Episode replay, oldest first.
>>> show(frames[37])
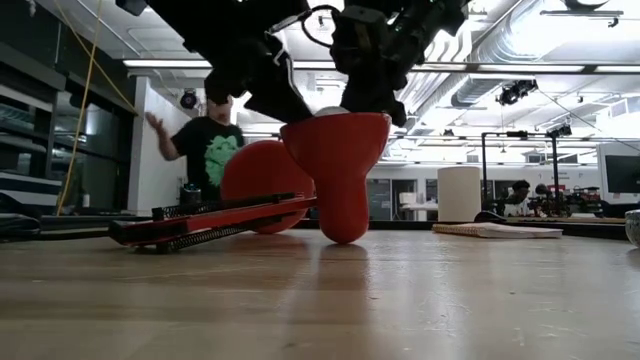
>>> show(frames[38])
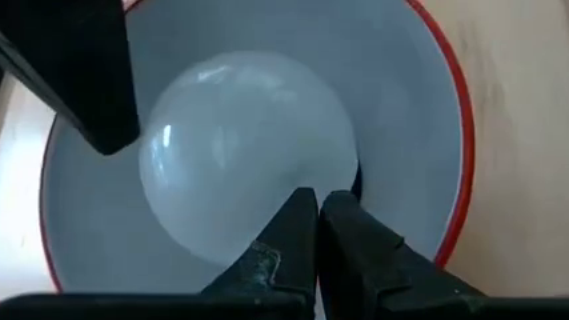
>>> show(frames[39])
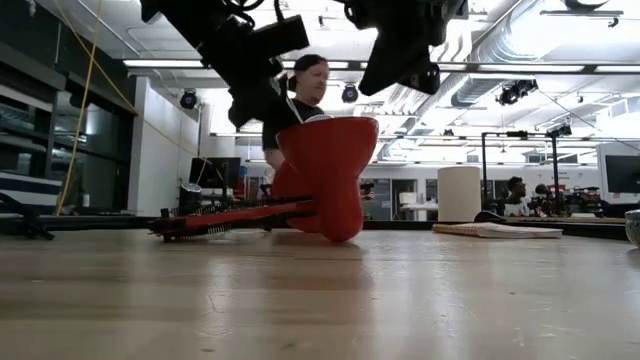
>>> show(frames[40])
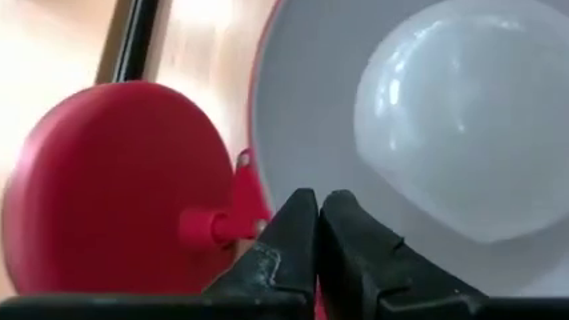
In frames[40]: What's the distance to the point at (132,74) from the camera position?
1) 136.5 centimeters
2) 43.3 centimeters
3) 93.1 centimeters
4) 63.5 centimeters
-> 2)
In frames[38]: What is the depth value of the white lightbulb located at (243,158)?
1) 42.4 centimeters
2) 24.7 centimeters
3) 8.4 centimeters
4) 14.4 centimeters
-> 4)
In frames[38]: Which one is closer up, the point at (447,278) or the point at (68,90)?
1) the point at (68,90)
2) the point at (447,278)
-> 2)
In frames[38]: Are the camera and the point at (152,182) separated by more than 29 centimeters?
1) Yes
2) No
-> 2)
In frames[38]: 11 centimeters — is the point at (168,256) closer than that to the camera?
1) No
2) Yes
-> 1)
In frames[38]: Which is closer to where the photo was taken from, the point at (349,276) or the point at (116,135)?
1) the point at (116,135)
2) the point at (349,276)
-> 2)
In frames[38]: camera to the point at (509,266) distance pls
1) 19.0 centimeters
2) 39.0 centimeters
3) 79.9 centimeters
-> 1)
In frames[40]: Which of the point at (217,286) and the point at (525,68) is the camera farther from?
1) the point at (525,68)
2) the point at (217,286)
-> 1)
